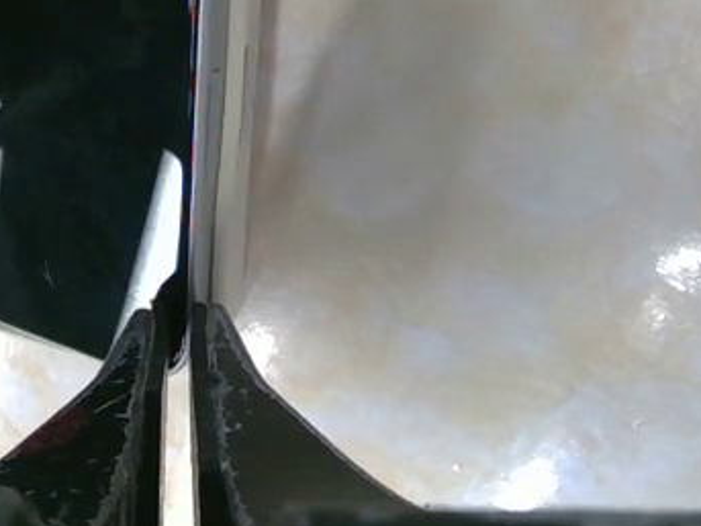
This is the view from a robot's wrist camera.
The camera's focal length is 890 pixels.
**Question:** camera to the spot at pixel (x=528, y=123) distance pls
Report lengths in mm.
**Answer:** 135 millimetres

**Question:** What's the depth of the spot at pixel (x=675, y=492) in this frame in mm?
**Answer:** 161 millimetres

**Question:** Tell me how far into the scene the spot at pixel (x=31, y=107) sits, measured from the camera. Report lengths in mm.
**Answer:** 147 millimetres

